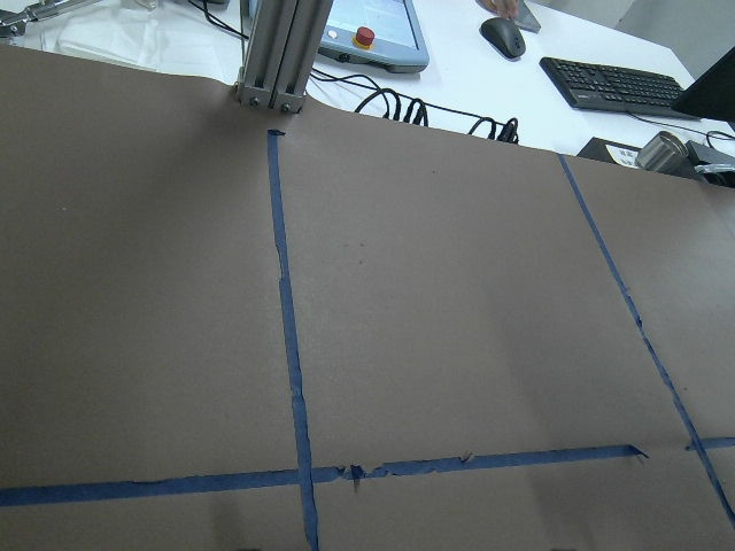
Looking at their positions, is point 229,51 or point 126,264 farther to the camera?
point 229,51

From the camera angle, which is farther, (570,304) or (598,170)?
(598,170)

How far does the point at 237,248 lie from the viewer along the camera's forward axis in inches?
17.63

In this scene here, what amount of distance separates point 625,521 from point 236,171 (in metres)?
0.451

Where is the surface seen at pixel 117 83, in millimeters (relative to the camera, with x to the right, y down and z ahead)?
(-236, -184, 503)

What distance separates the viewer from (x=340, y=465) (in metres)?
0.377

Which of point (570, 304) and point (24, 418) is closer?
point (24, 418)

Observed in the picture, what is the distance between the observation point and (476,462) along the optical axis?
1.367 ft

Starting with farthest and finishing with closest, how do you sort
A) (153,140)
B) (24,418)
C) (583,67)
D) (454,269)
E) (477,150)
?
(583,67) > (477,150) > (454,269) > (153,140) > (24,418)

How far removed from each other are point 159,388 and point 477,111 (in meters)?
0.728

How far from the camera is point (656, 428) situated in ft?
1.664

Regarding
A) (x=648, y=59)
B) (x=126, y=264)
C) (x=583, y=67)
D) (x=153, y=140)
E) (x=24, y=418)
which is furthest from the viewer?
(x=648, y=59)

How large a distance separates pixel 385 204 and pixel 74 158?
0.281 metres

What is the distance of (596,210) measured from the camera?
68.1 cm

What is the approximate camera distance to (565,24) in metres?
1.283

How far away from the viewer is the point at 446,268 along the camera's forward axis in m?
0.525

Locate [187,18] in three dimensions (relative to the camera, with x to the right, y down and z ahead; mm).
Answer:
(-257, -370, 759)

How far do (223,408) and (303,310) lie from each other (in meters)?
0.105

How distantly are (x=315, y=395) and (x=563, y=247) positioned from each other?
0.361m

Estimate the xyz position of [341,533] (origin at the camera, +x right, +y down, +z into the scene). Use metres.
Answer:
(-0.017, 0.168, 0.351)

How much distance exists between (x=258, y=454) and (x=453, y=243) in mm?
292

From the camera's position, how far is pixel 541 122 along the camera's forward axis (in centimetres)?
96.6

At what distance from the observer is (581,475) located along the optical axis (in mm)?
446
